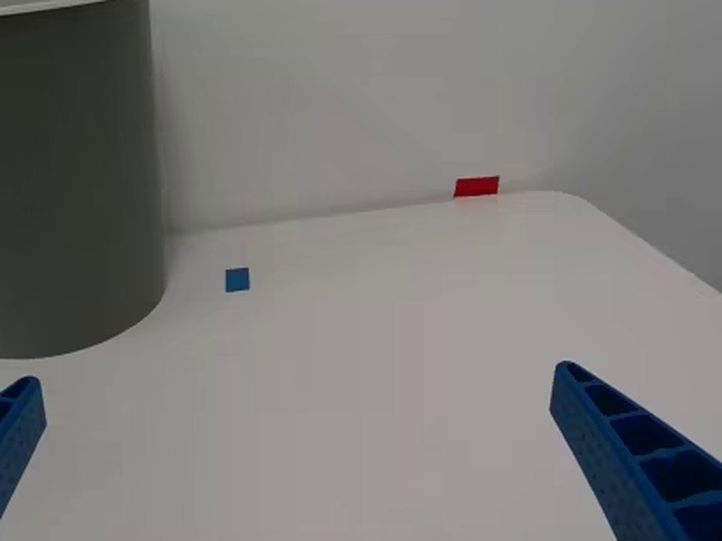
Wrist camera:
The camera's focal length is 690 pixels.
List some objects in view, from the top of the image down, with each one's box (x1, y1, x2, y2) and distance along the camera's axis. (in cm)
red tape piece: [454, 175, 499, 198]; 67.6 cm
blue square sticker: [226, 268, 251, 292]; 55.0 cm

